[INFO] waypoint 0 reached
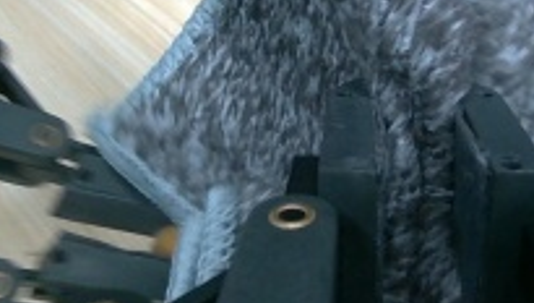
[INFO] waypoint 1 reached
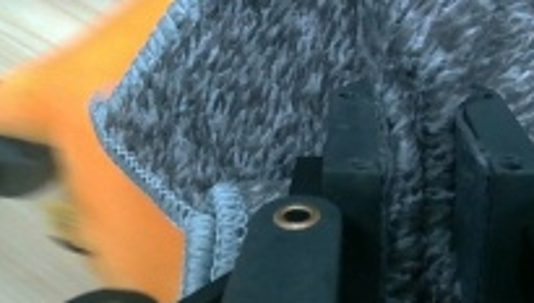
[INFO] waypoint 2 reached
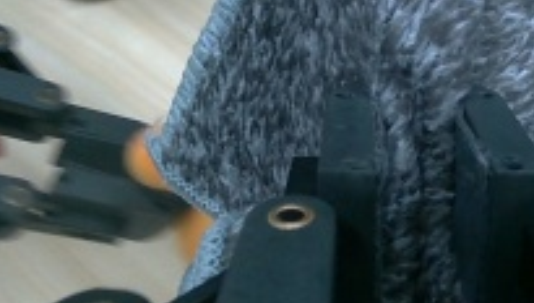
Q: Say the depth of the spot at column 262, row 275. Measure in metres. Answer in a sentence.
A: It's roughly 0.063 m from the lens.
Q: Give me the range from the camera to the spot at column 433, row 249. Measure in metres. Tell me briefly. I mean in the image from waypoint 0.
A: Maybe 0.095 m.
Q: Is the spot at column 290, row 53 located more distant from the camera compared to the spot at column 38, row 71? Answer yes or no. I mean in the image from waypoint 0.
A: No.
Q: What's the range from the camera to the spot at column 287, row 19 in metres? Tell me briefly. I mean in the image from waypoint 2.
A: Estimated at 0.104 m.
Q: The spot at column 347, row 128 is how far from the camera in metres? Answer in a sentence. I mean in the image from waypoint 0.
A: It's about 0.087 m away.
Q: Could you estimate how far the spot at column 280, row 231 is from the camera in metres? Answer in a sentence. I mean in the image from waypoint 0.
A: Its depth is about 0.072 m.
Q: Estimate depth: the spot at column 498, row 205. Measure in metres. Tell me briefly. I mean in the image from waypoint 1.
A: 0.073 m or so.
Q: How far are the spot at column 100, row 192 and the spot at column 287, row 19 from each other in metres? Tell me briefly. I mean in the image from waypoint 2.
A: 0.087 m or so.
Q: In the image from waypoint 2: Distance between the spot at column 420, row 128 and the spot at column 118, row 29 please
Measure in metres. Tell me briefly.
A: Close to 0.247 m.
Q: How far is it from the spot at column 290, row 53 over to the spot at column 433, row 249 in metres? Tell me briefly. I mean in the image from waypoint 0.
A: 0.045 m or so.
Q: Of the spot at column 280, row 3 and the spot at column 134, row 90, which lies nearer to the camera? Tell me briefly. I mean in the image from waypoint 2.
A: The spot at column 280, row 3, it seems.
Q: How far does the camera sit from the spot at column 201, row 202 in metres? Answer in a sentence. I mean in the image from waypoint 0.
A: The spot at column 201, row 202 sits about 0.100 m away.
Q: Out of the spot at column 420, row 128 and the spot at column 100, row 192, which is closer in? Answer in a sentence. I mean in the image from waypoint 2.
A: The spot at column 420, row 128 is closer.
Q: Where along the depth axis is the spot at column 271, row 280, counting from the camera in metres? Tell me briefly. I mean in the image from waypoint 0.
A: Estimated at 0.063 m.
